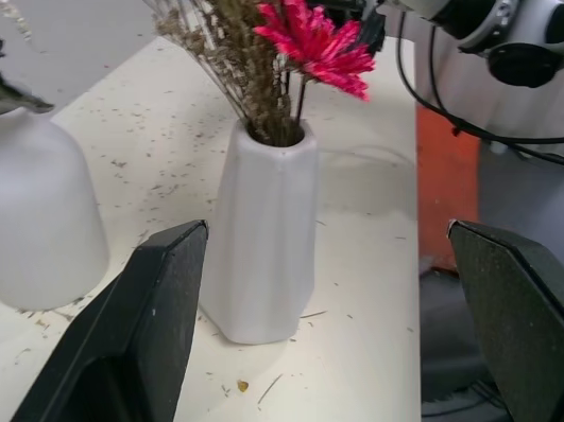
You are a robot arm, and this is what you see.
Would the bottle-shaped vase located at (21,209) be farther from the viewpoint than the point at (112,148)?
Answer: No.
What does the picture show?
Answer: Two dark gripper fingers frame a white faceted vase of dried stems and a bright pink flower on a debris-strewn white table, with another white vase on the left and part of a robot arm in the background.
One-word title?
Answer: Vases
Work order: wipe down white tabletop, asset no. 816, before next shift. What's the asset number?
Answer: No. 816
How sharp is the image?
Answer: The picture is somewhat soft and lacks fine detail.
